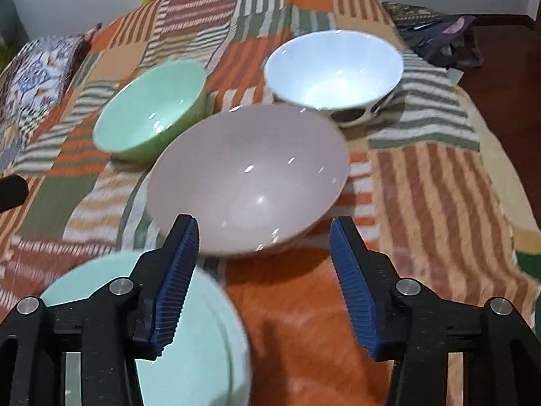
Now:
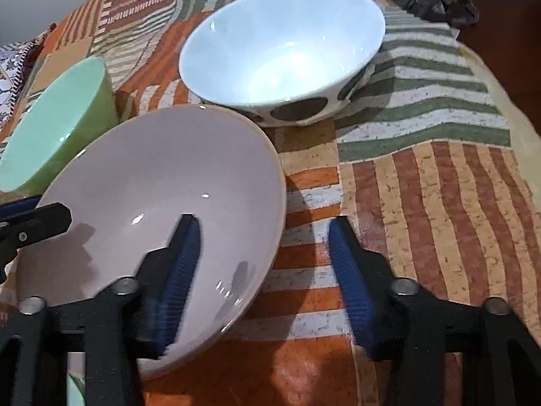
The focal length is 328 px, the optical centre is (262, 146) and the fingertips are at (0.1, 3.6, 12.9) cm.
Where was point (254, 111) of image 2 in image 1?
[320, 112]
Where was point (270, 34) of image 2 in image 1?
[322, 64]
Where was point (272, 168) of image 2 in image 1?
[339, 146]
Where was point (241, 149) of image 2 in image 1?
[317, 134]
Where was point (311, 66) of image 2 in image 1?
[351, 89]
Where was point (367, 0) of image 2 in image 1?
[391, 48]
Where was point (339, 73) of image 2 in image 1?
[370, 96]
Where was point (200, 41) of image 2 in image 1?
[275, 62]
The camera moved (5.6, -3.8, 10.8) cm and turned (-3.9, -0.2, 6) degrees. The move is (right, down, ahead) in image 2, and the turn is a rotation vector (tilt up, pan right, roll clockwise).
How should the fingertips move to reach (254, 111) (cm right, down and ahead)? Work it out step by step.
Same point in image 1: (320, 112)
Lens distortion: small
Without the rotation = (320, 112) rotated by (3.9, 0.2, -6) degrees = (317, 83)
Disparity in x = 317 - 254 = 63 px
Pixels from centre = 317 - 262 = 55 px
Depth = (focal length * move right - pixels from centre * move ahead) / disparity = (328 * 5.6 - 55 * 10.8) / 63 = (1836.8 - 594) / 63 = 1242.8 / 63 = 19.7 cm
Right of the camera = (x - centre x) * depth / focal length = (254 - 262) * 19.7 / 328 = -0.5 cm
Down from the camera = (y - centre y) * depth / focal length = (111 - 146) * 19.7 / 328 = -2.1 cm
From the fingertips = (right, down, depth) - fingertips = (-0.5, -2.1, 19.7) - (0.1, 3.6, 12.9) = (-0.6, -5.7, 6.8) cm
If I closed now, would that point be between the fingertips? no
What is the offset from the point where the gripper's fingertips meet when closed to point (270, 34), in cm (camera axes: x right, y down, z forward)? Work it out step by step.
Same point in image 1: (322, 64)
Lens distortion: too large to triangulate
Depth: about 26.9 cm
Right of the camera: about 0.7 cm
Down from the camera: about -9.6 cm
From the fingertips = (right, down, depth) - fingertips = (0.7, -9.6, 26.9) - (0.1, 3.6, 12.9) = (0.6, -13.2, 14.0) cm
If I closed now, would that point be between the fingertips? no
